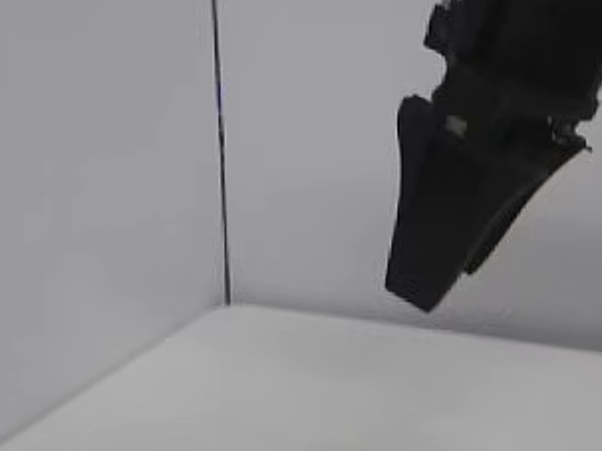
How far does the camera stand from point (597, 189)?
2.485 feet

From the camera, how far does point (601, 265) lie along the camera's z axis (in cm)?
77.1

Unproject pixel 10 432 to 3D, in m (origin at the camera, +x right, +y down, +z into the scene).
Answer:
(-0.181, 0.130, 0.631)

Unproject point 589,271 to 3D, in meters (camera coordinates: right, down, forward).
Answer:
(0.233, 0.037, 0.775)

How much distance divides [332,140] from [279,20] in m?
0.108

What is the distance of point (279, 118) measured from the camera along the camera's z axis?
0.850 meters

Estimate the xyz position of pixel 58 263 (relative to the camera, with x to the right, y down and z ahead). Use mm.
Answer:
(-159, 26, 665)

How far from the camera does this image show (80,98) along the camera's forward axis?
68.0 cm

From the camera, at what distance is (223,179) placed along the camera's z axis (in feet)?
2.893

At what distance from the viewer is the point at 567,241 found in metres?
0.775

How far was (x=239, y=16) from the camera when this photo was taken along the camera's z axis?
0.840 meters

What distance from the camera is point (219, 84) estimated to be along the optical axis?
34.00 inches

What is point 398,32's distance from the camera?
2.624 feet
